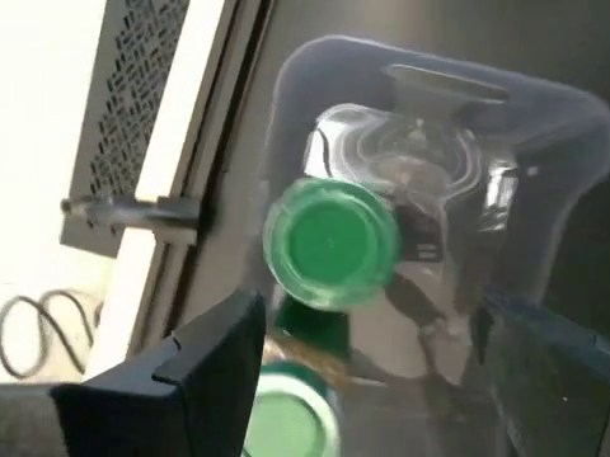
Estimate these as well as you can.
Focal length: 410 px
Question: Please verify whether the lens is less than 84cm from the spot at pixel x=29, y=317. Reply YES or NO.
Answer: NO

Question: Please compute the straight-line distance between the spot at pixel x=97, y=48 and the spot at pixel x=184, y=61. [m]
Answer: It's about 0.38m.

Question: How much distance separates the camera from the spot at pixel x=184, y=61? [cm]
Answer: Looks like 23cm.

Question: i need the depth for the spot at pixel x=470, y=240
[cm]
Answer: Close to 24cm.

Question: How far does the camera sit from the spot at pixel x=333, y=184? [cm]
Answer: Maybe 14cm.

